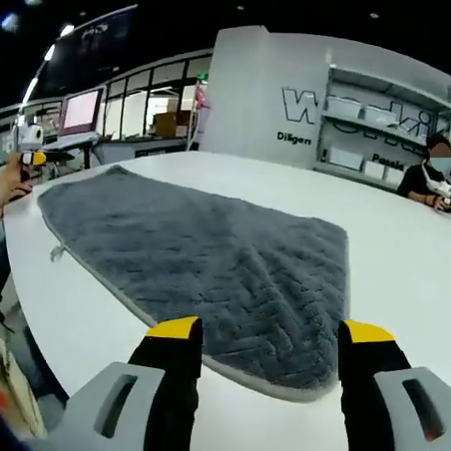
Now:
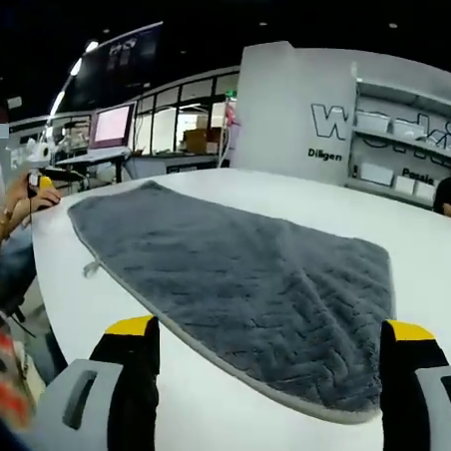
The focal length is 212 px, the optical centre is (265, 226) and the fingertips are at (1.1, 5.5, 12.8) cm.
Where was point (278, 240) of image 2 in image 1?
[230, 219]
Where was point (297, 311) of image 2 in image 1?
[245, 287]
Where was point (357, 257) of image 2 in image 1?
[313, 237]
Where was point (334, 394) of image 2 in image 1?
[278, 369]
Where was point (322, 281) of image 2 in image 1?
[274, 259]
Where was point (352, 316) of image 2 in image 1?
[300, 292]
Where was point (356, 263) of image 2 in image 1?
[312, 242]
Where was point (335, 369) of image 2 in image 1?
[279, 344]
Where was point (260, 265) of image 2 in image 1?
[211, 242]
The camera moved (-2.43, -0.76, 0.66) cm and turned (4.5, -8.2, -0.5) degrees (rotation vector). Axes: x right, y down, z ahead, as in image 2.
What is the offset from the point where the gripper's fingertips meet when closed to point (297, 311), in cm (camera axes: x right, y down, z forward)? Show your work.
In image 1: (245, 287)
Lens distortion: too large to triangulate
Depth by eye ≈ 19.8 cm
Right of the camera ≈ 3.2 cm
Down from the camera ≈ 8.5 cm
Offset = (right, down, depth) − fingertips = (3.2, 8.5, 19.8) − (1.1, 5.5, 12.8) = (2.1, 3.0, 7.0) cm
Between the fingers? no
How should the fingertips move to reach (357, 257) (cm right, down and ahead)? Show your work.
In image 1: (313, 237)
Lens distortion: too large to triangulate
Depth by eye ≈ 31.5 cm
Right of the camera ≈ 14.8 cm
Down from the camera ≈ 5.0 cm
Offset = (right, down, depth) − fingertips = (14.8, 5.0, 31.5) − (1.1, 5.5, 12.8) = (13.7, -0.5, 18.7) cm
Between the fingers? no
